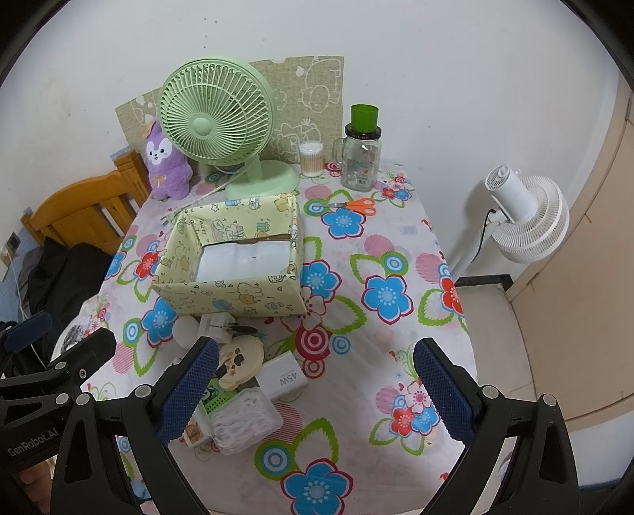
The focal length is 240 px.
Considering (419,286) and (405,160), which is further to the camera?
(405,160)

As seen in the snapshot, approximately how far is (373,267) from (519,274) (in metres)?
1.251

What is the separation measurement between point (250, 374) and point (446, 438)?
0.893 feet

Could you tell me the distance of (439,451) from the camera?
22.0 centimetres

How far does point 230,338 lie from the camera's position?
1.037ft

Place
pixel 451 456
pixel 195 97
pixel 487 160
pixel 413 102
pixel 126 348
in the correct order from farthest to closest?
pixel 487 160
pixel 413 102
pixel 126 348
pixel 195 97
pixel 451 456

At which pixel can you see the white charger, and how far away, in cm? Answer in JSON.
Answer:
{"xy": [283, 376], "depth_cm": 27.3}

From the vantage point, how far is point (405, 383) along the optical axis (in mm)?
282

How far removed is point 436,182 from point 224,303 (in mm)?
674

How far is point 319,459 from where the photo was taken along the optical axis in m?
0.231

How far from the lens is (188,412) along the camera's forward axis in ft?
0.245

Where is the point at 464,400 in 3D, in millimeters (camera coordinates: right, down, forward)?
(51, 44, 63)

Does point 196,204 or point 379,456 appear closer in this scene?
point 379,456

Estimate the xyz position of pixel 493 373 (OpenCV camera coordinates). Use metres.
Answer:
(0.895, 0.515, 0.906)

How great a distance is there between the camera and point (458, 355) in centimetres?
29.6

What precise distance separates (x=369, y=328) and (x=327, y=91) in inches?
19.73

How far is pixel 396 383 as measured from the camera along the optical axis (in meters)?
0.283

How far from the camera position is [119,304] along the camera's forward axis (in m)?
0.362
